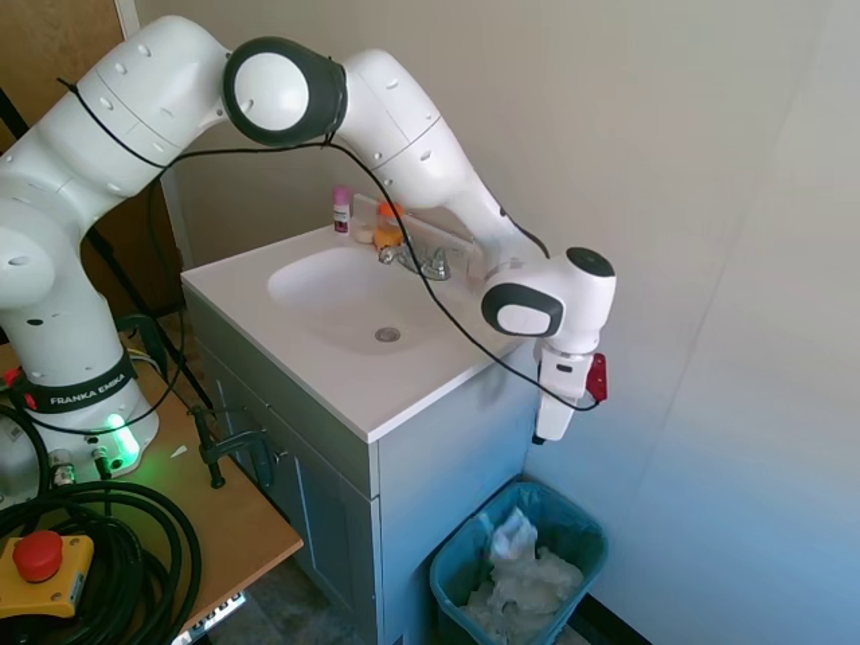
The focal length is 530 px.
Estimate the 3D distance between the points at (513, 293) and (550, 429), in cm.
20.7
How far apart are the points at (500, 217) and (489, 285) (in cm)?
11.5
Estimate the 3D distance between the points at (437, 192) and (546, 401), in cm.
32.1
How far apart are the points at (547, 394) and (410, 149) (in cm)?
37.4
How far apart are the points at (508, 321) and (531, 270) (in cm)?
7.3
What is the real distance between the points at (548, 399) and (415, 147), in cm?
37.9
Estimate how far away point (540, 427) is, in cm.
74.4
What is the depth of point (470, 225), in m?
0.747
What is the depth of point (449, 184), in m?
0.605
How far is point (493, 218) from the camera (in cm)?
74.4
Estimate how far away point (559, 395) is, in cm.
72.5
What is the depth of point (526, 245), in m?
0.764
